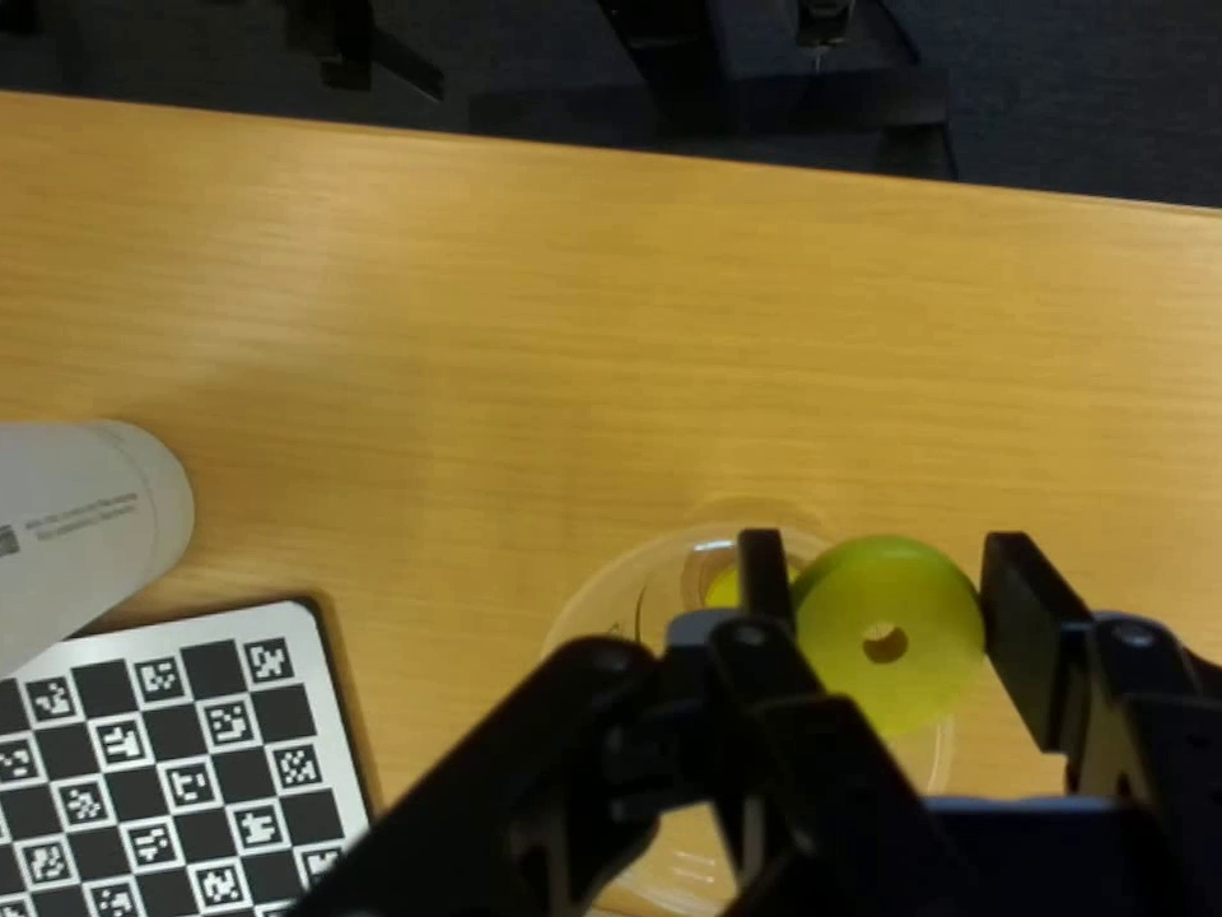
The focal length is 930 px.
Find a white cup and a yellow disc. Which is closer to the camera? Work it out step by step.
White cup: pixel (43, 504), depth ≈ 25.2 cm
Yellow disc: pixel (892, 628), depth ≈ 16.8 cm
Compare the depths: 16.8 < 25.2
Closer: yellow disc
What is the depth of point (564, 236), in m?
0.296
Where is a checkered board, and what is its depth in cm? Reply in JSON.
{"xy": [134, 787], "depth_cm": 33.3}
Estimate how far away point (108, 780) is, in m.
0.333
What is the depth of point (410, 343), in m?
0.307
